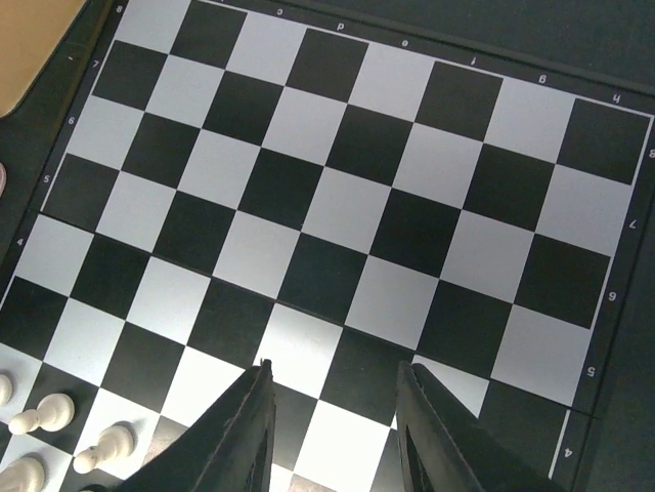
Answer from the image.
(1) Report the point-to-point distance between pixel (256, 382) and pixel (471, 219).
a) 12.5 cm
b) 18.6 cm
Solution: a
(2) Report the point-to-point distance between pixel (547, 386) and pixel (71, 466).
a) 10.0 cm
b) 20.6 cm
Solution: b
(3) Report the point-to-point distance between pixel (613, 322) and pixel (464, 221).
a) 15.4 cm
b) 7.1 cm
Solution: b
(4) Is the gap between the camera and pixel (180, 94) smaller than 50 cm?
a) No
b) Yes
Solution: b
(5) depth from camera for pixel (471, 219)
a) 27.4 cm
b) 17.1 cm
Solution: b
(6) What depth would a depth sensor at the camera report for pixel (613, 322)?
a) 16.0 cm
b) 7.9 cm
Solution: a
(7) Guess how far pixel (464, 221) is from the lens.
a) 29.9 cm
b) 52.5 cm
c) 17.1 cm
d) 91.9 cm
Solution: c
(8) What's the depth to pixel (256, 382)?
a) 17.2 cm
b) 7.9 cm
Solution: b
